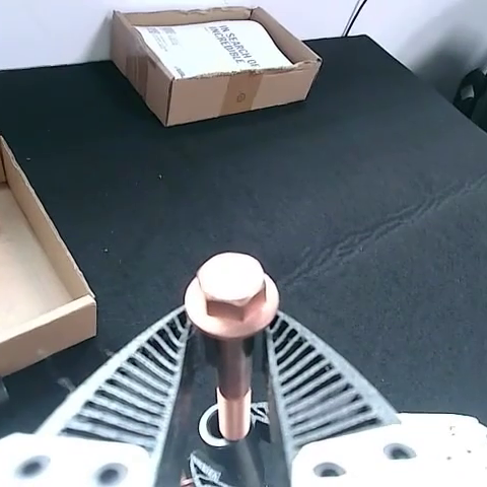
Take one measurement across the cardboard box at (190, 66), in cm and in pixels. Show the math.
Real size ~ 21.1 cm
Opposite edges: (119, 69), (321, 61)
Size in the image = sqrt((321 - 119)**2 + (69 - 61)**2) = 202 px
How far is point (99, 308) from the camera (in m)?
0.290
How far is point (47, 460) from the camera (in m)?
0.070
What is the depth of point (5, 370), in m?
0.245
